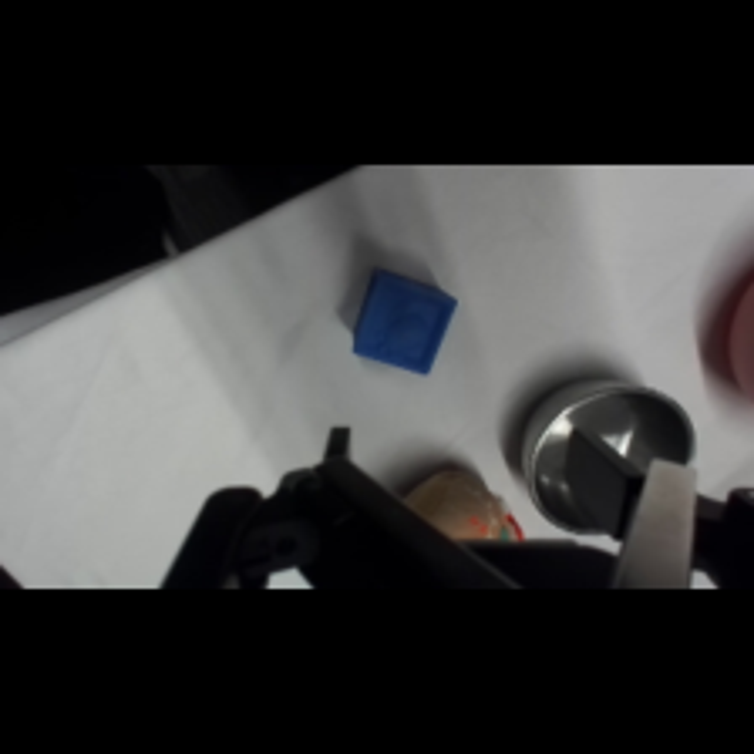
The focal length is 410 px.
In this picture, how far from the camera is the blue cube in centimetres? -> About 27.1 centimetres
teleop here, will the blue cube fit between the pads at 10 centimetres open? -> Yes
